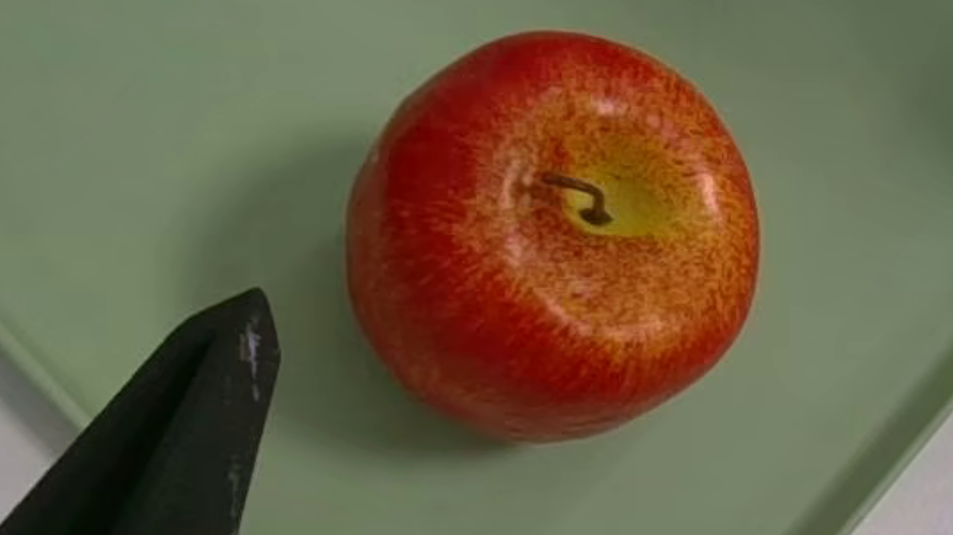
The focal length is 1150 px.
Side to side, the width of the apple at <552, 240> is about 78 millimeters.
